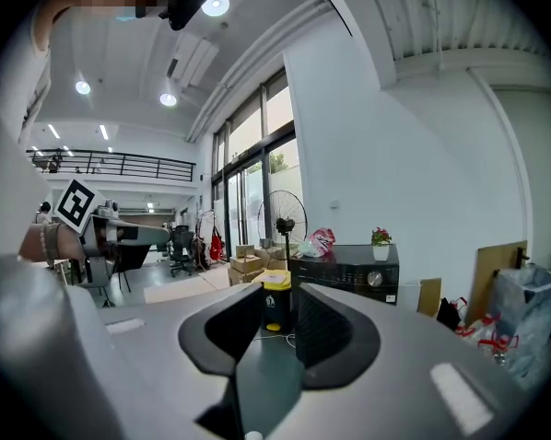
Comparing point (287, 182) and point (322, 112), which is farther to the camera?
point (287, 182)

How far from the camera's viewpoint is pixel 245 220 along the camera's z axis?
9.422 feet

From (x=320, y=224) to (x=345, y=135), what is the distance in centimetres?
98.1

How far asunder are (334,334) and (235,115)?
4510 millimetres

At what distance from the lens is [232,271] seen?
1747mm

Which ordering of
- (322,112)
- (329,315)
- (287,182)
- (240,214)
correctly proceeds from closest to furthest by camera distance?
(329,315) → (322,112) → (287,182) → (240,214)

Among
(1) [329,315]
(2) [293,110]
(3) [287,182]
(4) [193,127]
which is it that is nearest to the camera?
(1) [329,315]

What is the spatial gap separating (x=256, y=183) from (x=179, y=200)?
395.9cm

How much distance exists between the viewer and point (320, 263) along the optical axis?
2.259ft

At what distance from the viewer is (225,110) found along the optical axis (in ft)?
10.47

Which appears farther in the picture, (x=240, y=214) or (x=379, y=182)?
(x=240, y=214)

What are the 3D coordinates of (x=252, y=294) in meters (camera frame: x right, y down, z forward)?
(-0.017, 0.052, 0.090)

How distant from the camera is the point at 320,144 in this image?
1405 millimetres

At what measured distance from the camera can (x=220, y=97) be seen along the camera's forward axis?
2.80m

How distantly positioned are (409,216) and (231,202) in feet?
10.62

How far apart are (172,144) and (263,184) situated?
4100mm

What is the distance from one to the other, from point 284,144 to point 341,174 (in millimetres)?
1312

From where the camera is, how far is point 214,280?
8.014ft

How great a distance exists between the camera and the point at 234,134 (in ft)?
10.57

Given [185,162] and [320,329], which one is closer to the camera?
[320,329]

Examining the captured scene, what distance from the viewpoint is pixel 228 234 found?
3.38 metres

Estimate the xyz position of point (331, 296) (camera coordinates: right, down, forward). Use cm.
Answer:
(3.5, 4.9, 7.8)

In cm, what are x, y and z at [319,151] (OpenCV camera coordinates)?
(48.9, -77.3, 142.4)
